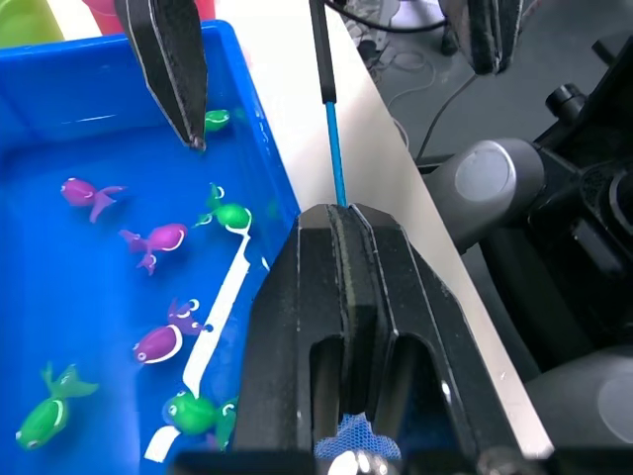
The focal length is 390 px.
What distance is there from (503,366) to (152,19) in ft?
0.844

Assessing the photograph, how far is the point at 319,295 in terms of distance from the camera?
2.37 inches

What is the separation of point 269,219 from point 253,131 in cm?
5.3

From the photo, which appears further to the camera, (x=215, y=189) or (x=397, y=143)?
(x=397, y=143)

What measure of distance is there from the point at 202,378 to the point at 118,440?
50mm

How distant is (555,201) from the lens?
40.6 cm

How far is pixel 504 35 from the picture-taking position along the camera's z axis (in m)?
0.088

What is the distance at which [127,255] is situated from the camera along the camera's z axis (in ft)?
0.797

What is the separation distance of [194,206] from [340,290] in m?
0.219

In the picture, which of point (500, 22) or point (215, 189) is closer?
point (500, 22)

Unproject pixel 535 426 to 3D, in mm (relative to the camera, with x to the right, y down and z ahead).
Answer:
(133, 116, 233)

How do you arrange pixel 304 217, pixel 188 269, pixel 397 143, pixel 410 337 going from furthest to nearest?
pixel 397 143 → pixel 188 269 → pixel 304 217 → pixel 410 337

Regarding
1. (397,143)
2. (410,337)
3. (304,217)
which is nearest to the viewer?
(410,337)

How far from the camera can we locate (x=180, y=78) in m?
0.097

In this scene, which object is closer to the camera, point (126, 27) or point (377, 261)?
point (377, 261)

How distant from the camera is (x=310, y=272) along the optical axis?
64 mm

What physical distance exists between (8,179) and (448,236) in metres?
0.314

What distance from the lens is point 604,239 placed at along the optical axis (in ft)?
1.167

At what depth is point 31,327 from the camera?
0.737 ft

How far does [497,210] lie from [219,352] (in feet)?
1.071

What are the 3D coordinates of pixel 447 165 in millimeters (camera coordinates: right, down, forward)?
(146, -77, 434)

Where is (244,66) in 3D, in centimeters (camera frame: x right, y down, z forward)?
(-4.7, -10.9, 25.2)

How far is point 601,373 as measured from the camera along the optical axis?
338 millimetres
